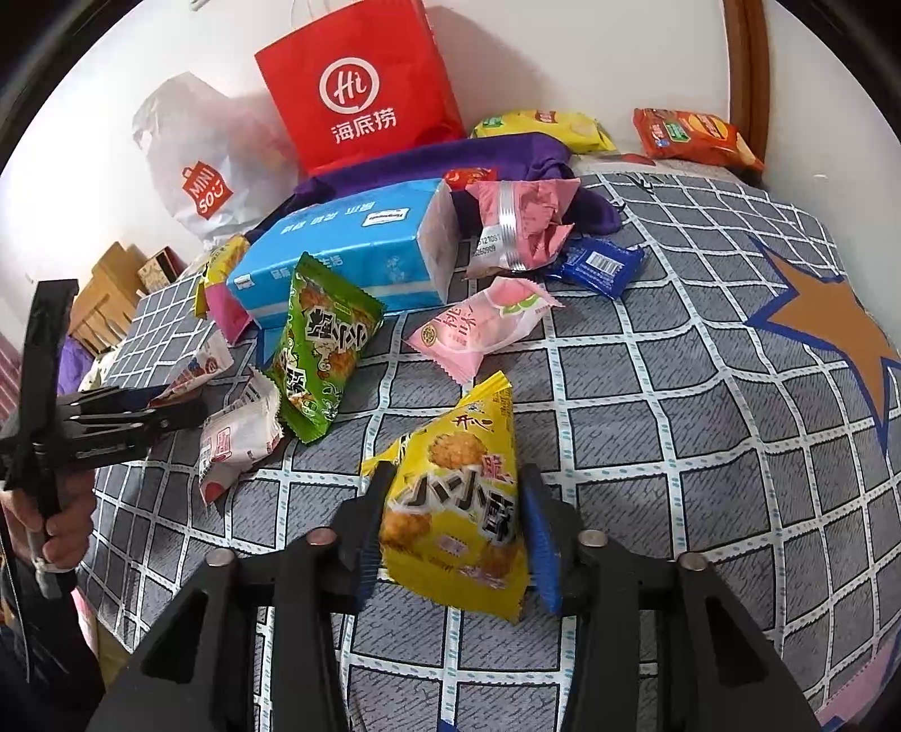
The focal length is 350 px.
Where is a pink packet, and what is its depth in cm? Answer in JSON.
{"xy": [499, 316], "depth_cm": 15.8}
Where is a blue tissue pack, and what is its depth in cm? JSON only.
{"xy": [392, 240], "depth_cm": 17.0}
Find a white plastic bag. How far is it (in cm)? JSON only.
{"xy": [220, 171], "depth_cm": 35.5}
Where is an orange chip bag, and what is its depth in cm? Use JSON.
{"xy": [690, 135], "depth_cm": 29.7}
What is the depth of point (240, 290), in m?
0.209
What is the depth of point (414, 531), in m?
0.081
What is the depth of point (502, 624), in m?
0.102
